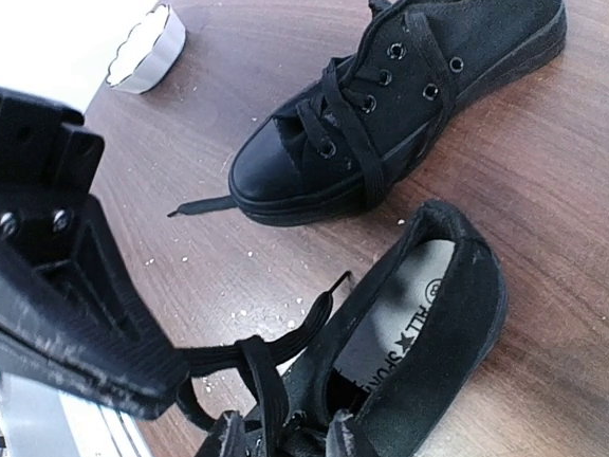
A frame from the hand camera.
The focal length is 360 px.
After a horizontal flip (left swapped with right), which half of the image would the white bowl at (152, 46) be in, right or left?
right
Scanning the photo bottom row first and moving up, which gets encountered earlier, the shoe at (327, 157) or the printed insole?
the printed insole
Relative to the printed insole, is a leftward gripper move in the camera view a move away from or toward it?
away from
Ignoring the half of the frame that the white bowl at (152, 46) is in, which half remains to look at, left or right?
right
